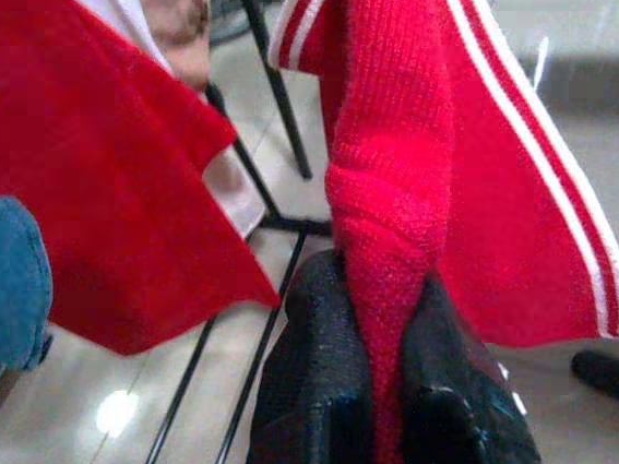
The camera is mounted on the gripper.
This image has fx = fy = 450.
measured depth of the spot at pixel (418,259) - 6.9 centimeters
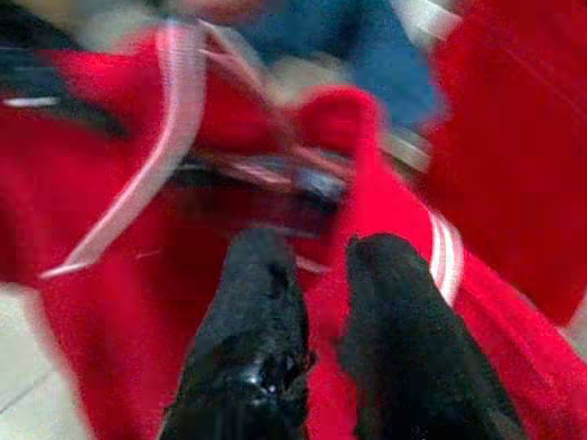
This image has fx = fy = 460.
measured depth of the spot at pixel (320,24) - 57.2 centimeters
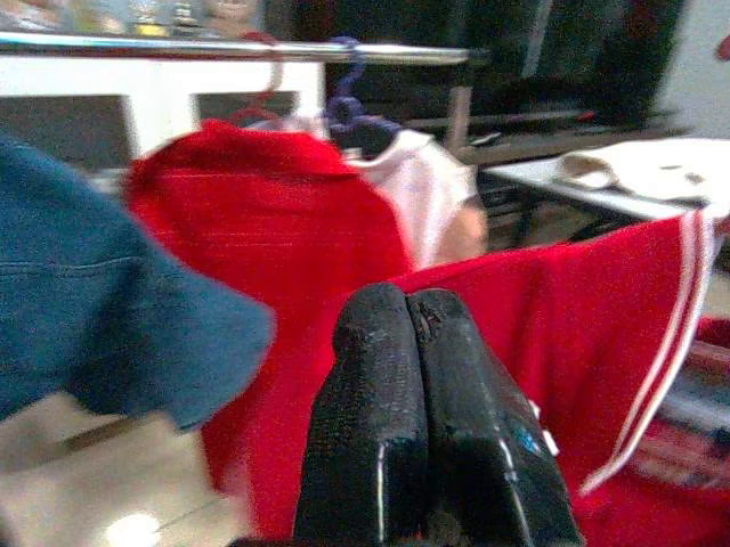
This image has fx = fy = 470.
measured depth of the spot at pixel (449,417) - 6.1 centimeters
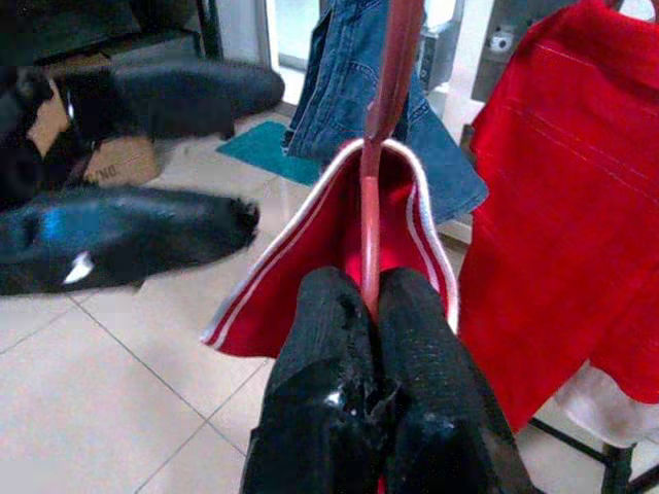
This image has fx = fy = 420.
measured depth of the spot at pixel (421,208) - 10.9 centimeters
